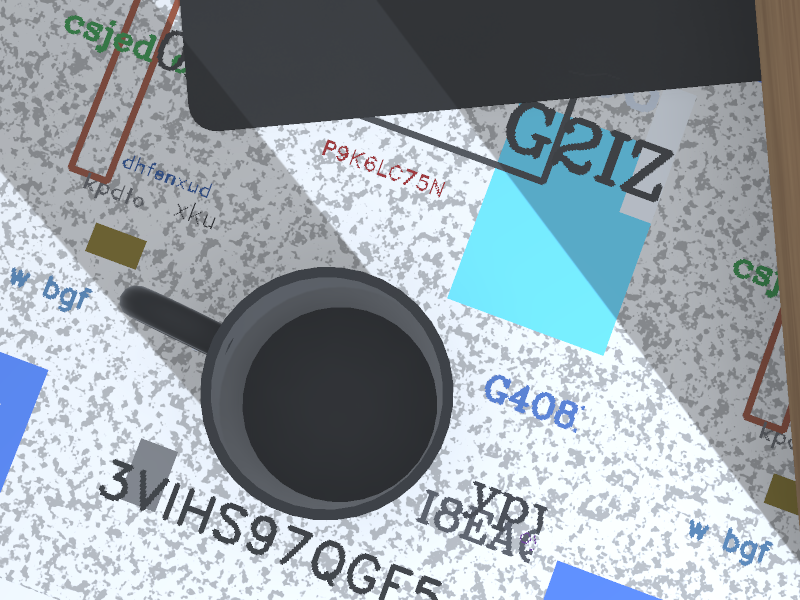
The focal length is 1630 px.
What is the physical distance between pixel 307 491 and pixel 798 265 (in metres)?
0.177

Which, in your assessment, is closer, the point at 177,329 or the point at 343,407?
the point at 177,329

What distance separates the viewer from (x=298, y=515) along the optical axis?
0.456 metres

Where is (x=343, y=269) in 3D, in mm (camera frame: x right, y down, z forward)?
(-16, -9, 462)

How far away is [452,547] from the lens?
546 mm

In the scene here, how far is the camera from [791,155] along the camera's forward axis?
52.6 cm

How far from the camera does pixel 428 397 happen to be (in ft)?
1.795

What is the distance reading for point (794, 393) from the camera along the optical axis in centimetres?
54.2

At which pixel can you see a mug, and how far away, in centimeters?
(316,388), 54.8 centimeters

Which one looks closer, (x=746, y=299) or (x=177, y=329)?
(x=177, y=329)

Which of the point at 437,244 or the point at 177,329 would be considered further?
the point at 437,244

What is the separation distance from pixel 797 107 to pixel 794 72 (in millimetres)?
11

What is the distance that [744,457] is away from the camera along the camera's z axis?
0.549m

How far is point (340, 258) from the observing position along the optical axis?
0.556m

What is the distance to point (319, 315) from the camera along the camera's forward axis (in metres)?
0.550

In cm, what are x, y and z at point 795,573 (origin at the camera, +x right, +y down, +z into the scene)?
(13.2, 9.1, 54.5)

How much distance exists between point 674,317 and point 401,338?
0.305ft

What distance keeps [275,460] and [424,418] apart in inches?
2.04
